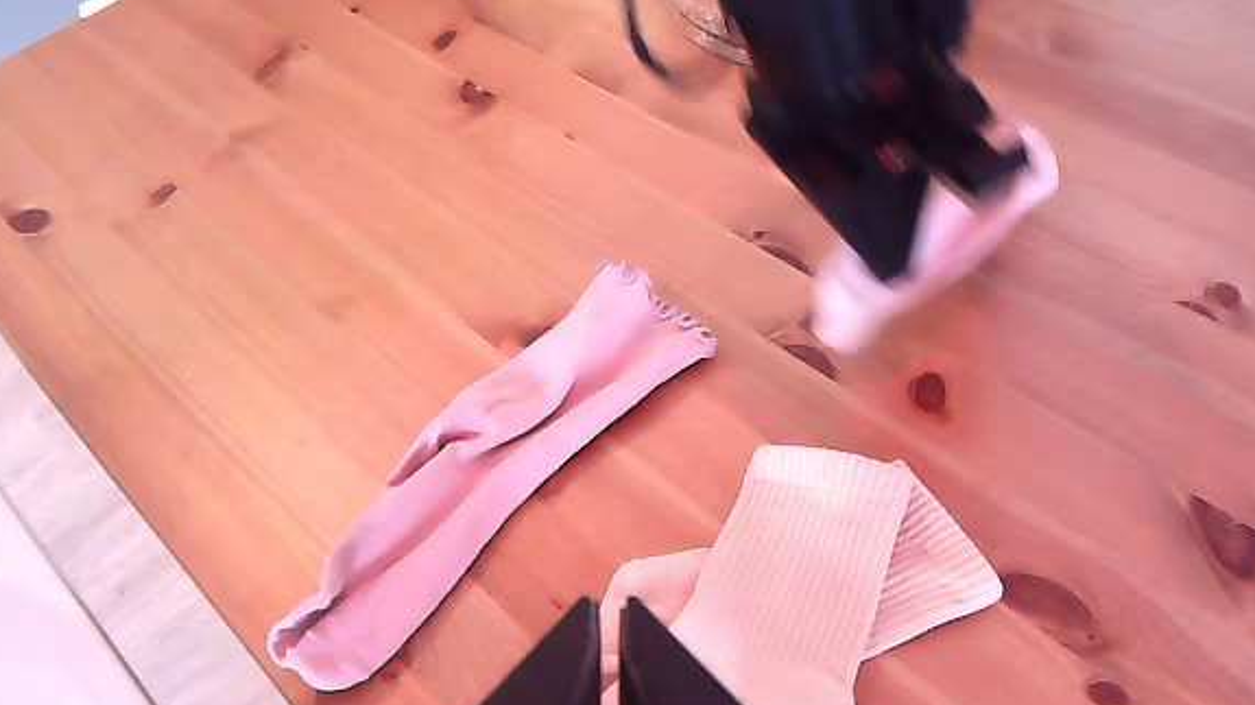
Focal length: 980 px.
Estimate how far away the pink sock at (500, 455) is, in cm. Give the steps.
True span ≈ 24.1 cm
Endpoints: (281, 662), (660, 304)
Apparent span = √((660 - 281)² + (662 - 304)²) = 521 px
Distance = focal length · true span / apparent span = 980 · 24.1 / 521 = 45.3 cm
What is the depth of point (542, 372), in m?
0.49
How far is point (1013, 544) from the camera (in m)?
0.40
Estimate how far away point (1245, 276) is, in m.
0.47
